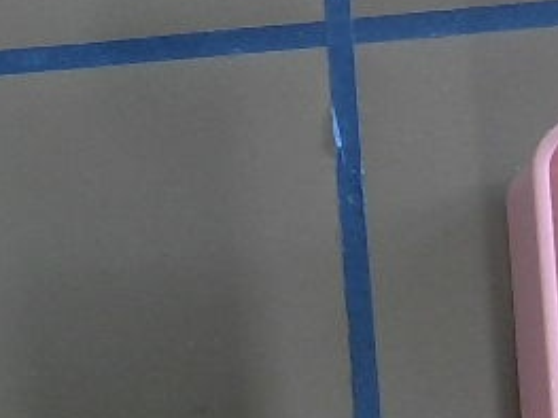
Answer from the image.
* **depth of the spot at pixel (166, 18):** 38.1 cm
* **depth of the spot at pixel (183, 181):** 38.0 cm
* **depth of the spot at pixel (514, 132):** 37.2 cm
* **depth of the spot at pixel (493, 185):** 37.3 cm
